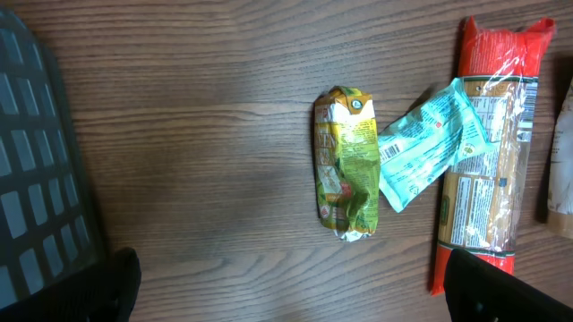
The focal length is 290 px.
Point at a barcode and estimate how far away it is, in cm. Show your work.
Position in the image: (525, 123)
Opposite edges: (525, 126), (532, 82)
Size in the image = √((532 − 525)² + (126 − 82)²) = 45 px
Physical size ≈ 4.4 cm
Distance = focal length × physical size ÷ size in the image = 290 × 4.4 ÷ 45 = 28.4 cm
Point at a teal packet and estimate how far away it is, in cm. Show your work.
Position in the image: (436, 137)
Opposite edges: (407, 115), (445, 170)
Size in the image = √((445 − 407)² + (170 − 115)²) = 67 px
Physical size ≈ 6.8 cm
Distance = focal length × physical size ÷ size in the image = 290 × 6.8 ÷ 67 = 29.4 cm
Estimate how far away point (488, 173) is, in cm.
29.6
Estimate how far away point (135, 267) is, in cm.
9.5
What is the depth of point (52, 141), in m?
0.22
